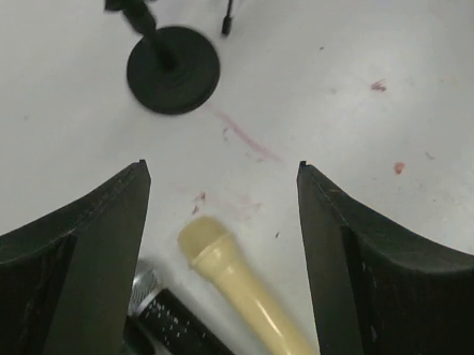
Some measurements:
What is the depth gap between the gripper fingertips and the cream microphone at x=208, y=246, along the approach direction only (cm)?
around 8.3 centimetres
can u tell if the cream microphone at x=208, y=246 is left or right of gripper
left
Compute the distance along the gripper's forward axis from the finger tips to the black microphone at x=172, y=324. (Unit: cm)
around 2.4 centimetres
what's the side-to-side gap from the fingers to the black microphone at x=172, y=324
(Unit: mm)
58 millimetres left
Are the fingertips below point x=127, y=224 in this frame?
no
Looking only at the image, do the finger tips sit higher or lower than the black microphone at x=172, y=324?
higher
